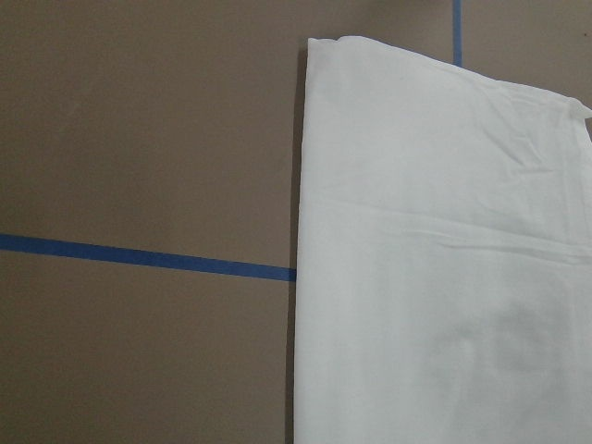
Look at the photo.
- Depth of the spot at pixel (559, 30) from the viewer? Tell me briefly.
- The spot at pixel (559, 30) sits 490 mm from the camera.
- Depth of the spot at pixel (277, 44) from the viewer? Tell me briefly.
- The spot at pixel (277, 44) sits 363 mm from the camera.
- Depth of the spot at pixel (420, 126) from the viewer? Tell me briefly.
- The spot at pixel (420, 126) sits 391 mm from the camera.
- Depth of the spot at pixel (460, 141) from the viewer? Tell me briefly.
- The spot at pixel (460, 141) sits 403 mm from the camera.
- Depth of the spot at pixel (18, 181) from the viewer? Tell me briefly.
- The spot at pixel (18, 181) sits 279 mm from the camera.
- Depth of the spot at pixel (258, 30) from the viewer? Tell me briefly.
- The spot at pixel (258, 30) sits 360 mm from the camera.
